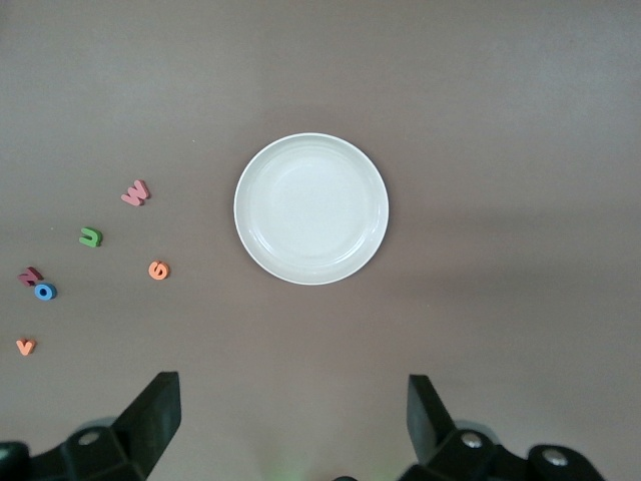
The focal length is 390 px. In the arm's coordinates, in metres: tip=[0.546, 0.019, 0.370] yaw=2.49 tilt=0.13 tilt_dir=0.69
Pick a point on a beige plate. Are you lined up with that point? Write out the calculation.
Beige plate: at (311, 208)
Going straight down, the gripper lands at: (320, 220)
Gap right in the image ~ -0.010 m
Gap up in the image ~ 0.016 m
Image right, in the arm's axes = (cos(yaw), sin(yaw)) = (cos(2.49), sin(2.49)) = (-0.795, 0.606)
Image up, in the arm's axes = (-sin(yaw), cos(yaw)) = (-0.606, -0.795)
Move = gap right * image right + gap up * image up = -0.010 * (-0.795, 0.606) + 0.016 * (-0.606, -0.795) = (-0.002, -0.019) m
Goal = tip + move = (0.546, 0.019) + (-0.002, -0.019) = (0.544, 0.000) m
Length of the move = sqrt((-0.002)**2 + (-0.019)**2) = 0.019 m
Lined up (within 0.02 m)? 0.019 < 0.02, so yes
